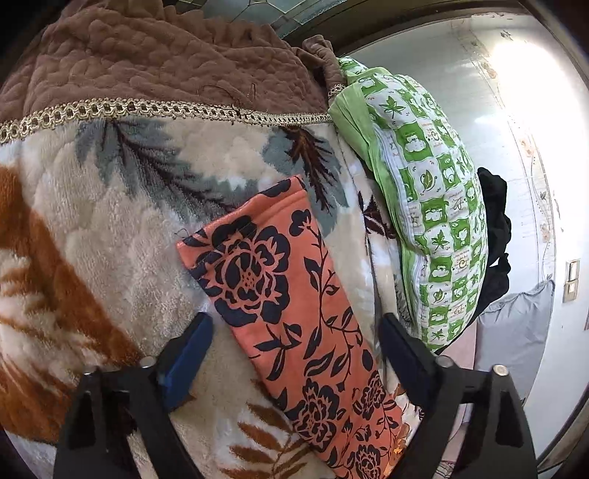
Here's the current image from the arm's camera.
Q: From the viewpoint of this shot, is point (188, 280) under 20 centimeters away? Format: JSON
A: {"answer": true}
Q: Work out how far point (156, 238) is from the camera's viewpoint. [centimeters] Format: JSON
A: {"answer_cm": 9.4}
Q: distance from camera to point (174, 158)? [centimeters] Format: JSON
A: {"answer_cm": 10.5}
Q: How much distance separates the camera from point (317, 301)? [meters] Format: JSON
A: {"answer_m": 0.182}
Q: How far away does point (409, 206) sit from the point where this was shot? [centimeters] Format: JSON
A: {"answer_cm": 25.4}
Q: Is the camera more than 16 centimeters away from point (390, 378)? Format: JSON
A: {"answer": true}
